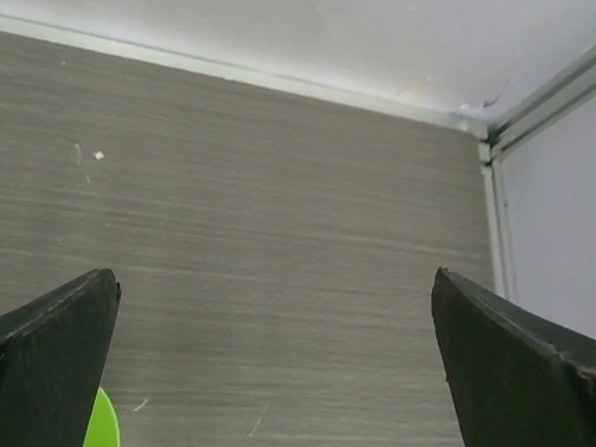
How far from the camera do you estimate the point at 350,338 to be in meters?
0.483

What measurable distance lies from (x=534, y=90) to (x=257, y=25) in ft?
1.003

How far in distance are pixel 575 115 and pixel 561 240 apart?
129mm

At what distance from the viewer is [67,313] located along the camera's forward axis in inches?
4.57

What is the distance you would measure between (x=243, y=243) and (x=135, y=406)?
159 mm

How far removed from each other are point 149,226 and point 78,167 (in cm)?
7.9

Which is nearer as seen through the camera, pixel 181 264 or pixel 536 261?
pixel 181 264

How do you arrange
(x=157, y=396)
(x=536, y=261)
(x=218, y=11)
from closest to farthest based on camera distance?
(x=157, y=396) < (x=218, y=11) < (x=536, y=261)

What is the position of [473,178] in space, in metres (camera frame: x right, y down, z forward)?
(0.188, -0.049, 0.592)

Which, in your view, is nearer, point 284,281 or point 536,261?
point 284,281

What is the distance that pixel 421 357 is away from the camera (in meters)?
0.500

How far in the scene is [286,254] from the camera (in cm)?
49.1

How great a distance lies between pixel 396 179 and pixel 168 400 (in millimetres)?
304

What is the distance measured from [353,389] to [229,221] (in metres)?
0.180

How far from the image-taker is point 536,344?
9.4 cm

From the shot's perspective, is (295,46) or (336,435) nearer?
(336,435)

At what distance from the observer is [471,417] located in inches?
4.82

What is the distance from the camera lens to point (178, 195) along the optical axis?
47.6cm

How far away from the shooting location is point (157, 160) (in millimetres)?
481

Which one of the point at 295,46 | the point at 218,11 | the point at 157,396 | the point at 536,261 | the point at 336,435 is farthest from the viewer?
the point at 536,261

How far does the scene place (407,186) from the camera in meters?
0.560

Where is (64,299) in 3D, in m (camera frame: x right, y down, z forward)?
(-0.051, 0.017, 0.117)

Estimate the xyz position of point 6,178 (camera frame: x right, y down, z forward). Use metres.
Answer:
(-0.237, -0.037, 0.433)
